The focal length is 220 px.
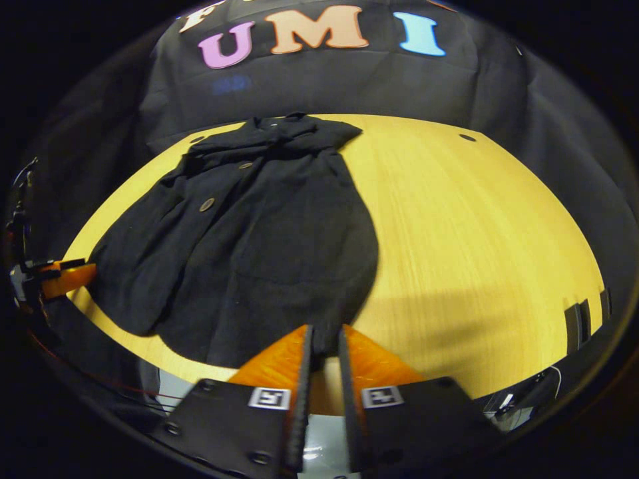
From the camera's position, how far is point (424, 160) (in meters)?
0.325

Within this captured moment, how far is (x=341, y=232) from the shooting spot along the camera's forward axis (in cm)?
20.3

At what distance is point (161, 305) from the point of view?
0.498 feet

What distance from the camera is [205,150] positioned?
33.7 centimetres

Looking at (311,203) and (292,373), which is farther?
(311,203)

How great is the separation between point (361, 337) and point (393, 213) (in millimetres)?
155

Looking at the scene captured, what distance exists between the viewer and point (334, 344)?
0.406 ft

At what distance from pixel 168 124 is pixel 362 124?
0.832 meters

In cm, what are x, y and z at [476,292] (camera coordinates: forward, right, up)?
(14.8, 13.6, -4.8)

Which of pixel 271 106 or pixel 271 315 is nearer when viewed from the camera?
pixel 271 315

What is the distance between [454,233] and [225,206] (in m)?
0.258

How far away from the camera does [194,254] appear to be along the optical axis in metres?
0.186

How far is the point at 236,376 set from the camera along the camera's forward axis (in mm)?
76

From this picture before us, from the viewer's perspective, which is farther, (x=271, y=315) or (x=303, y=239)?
(x=303, y=239)

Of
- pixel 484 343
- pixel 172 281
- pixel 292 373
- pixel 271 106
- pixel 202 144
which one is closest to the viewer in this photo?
pixel 292 373

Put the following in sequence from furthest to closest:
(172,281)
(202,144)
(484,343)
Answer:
(202,144)
(172,281)
(484,343)

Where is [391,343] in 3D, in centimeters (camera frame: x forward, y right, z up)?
(12.8, 5.0, -8.0)

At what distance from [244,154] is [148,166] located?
16.64 inches

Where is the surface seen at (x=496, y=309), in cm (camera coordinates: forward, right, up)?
(13.3, 15.4, -6.3)

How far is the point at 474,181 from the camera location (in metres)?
0.282

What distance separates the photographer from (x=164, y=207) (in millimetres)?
253

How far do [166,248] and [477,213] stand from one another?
0.372m

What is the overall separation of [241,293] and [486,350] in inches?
8.03
